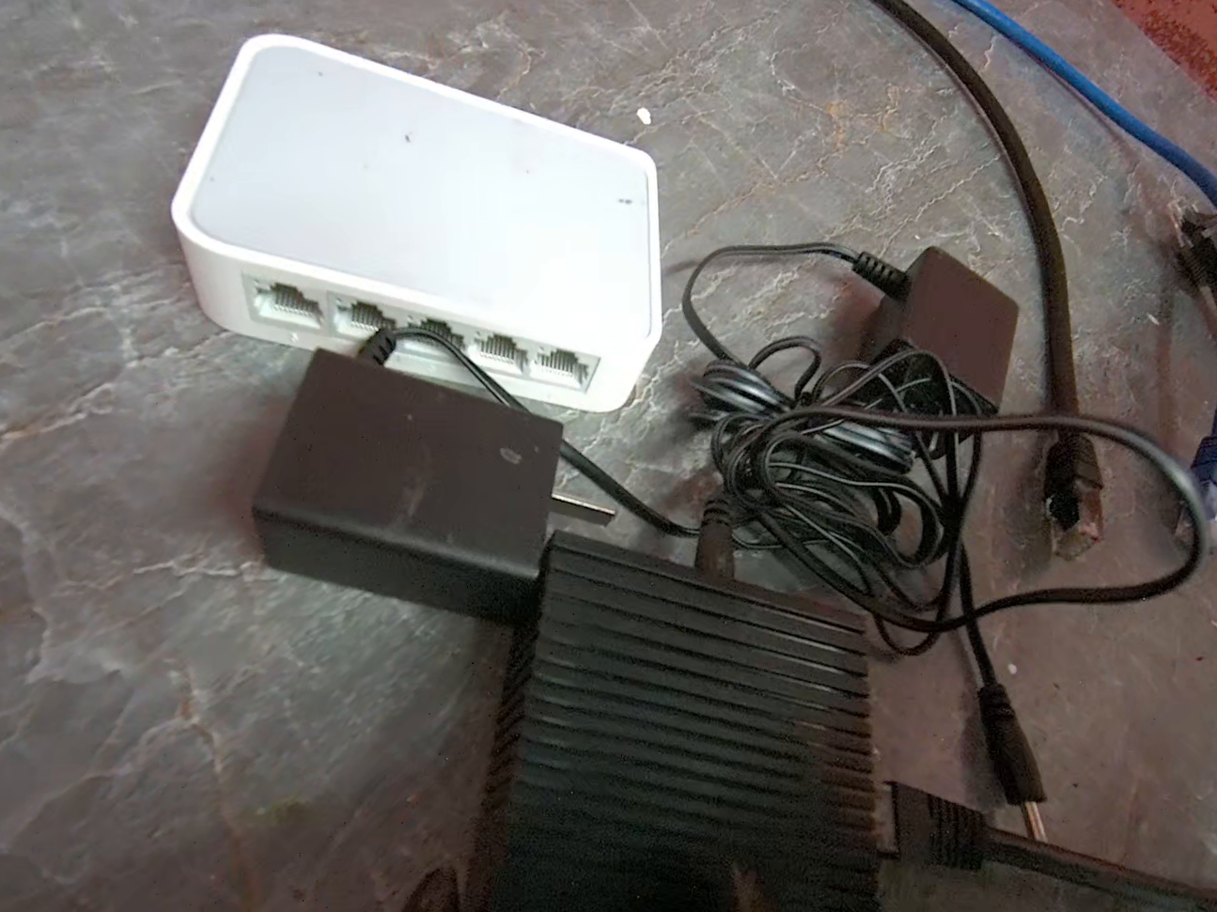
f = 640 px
Is the black adapter at (401, 501) more than 30 mm in width? yes
Which is nearer to the camera, would you say: the white network box or the black adapter at (401, 501)? black adapter
distance the black adapter at (401, 501) and the white network box at (376, 199)
Use mm. Digits only. 73
